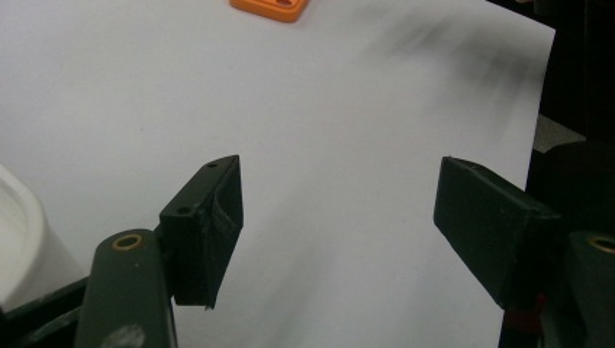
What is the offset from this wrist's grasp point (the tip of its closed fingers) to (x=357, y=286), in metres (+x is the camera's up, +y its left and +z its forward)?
(-0.059, -0.017, 0.058)

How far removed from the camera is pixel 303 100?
0.840 feet

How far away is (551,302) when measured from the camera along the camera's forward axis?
6.6 centimetres

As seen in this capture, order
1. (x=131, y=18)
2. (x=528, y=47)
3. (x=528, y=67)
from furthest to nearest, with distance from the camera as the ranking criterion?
(x=528, y=47) > (x=528, y=67) > (x=131, y=18)

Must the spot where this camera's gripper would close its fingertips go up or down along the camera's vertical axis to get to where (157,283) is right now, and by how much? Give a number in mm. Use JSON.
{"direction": "down", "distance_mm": 17}

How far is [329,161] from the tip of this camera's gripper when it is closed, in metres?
0.110

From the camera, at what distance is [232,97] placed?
0.243 m

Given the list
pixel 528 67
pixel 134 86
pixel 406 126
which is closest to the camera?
pixel 134 86

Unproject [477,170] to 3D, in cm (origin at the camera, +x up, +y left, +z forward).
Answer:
(0.1, -4.9, 9.0)

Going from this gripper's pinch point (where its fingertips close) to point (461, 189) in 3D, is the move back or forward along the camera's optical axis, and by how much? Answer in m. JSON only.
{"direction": "back", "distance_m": 0.018}

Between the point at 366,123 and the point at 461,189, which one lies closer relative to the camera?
the point at 461,189

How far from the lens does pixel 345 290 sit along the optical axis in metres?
0.167

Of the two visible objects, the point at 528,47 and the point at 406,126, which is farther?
the point at 528,47

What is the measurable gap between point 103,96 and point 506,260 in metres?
0.252

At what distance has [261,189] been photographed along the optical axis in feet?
0.644

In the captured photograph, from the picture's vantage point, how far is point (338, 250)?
18.0 centimetres

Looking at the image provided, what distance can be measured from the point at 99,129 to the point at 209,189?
0.551 ft

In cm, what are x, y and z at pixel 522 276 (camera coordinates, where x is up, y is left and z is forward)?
(-2.4, -5.1, 7.4)

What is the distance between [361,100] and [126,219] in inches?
7.72

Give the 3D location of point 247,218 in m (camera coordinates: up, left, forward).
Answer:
(-0.025, 0.035, 0.182)

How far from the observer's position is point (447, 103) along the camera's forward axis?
11.41 inches

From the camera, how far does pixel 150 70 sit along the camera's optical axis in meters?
0.246

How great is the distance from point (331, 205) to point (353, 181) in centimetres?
2.6

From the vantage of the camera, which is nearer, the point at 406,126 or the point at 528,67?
the point at 406,126

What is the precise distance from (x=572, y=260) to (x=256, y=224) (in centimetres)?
14.5

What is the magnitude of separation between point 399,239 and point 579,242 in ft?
0.428

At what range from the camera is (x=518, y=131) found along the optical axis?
0.283m
